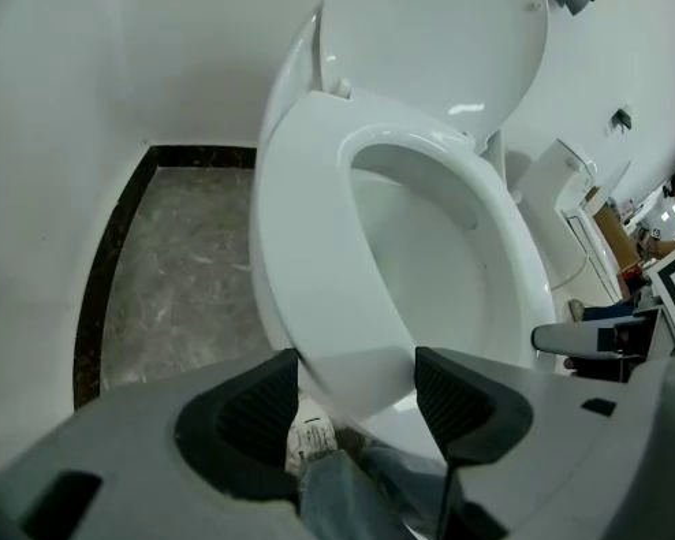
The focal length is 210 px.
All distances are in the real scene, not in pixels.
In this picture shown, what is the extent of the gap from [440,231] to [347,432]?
1.521 ft

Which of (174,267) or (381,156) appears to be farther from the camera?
(174,267)

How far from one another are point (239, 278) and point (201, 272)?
0.11m

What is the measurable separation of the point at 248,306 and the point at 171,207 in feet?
1.39

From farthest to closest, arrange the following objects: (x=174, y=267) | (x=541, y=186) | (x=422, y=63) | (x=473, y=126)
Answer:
(x=541, y=186)
(x=174, y=267)
(x=473, y=126)
(x=422, y=63)

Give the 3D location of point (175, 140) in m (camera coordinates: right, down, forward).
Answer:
(-0.560, -0.422, 0.527)

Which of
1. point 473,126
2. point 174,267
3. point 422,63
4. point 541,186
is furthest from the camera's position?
point 541,186

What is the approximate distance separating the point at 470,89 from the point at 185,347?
77.4cm

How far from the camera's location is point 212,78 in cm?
39.1

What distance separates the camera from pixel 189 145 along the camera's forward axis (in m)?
0.56

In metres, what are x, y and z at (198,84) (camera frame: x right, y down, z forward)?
(-0.408, -0.510, 0.394)

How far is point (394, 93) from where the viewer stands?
0.25 meters

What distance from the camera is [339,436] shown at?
0.39 metres

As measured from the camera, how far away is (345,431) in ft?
1.30

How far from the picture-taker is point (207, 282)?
1.623ft

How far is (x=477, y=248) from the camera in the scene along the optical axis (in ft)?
1.01

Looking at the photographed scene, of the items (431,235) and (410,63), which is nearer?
(410,63)

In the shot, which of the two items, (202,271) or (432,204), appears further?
(202,271)

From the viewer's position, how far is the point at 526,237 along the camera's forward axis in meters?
0.24

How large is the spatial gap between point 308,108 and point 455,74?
0.26m

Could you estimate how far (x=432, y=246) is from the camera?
0.37 meters

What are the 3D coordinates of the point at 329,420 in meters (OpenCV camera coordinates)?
(-0.019, 0.308, 0.380)

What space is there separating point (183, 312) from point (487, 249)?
65.6 centimetres
